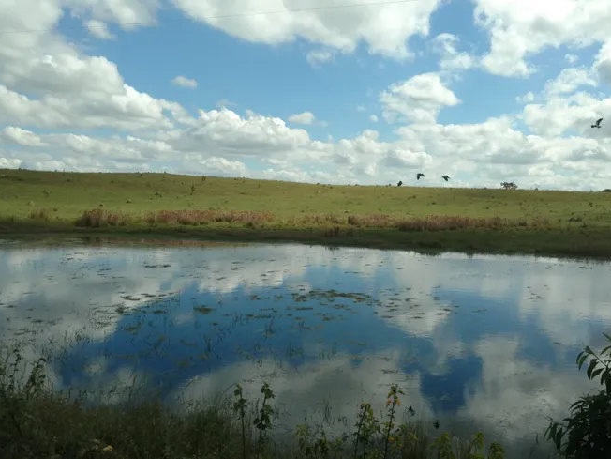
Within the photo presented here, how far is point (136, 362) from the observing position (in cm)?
988

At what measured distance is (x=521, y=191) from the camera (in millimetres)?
72968

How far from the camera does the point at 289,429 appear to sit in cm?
712

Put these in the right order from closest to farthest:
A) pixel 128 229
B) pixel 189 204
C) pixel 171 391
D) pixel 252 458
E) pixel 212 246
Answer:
1. pixel 252 458
2. pixel 171 391
3. pixel 212 246
4. pixel 128 229
5. pixel 189 204

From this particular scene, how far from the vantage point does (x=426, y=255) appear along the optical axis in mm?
26541

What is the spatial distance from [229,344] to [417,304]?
640 centimetres

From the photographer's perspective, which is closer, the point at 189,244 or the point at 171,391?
the point at 171,391

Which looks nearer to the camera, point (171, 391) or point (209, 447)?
point (209, 447)

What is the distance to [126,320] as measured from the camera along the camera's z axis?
42.7ft

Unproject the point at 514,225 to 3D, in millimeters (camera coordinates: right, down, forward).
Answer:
(15720, -277, 37918)

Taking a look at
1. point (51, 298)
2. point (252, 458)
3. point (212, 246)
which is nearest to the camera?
point (252, 458)

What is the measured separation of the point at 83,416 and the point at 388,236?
1107 inches

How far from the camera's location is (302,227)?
38.3 m

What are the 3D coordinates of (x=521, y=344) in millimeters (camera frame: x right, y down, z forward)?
(4809, 2569, 11236)

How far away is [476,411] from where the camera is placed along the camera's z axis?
306 inches

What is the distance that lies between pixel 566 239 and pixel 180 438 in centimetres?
3034

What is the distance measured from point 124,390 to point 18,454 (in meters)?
2.93

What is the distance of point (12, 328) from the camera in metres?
12.1

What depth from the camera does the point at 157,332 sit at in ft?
39.3

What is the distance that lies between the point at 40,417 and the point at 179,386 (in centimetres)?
278

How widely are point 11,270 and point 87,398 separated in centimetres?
1440

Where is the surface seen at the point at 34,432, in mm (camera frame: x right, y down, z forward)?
(-2776, 2082, 5578)

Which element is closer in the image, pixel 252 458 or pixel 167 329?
pixel 252 458
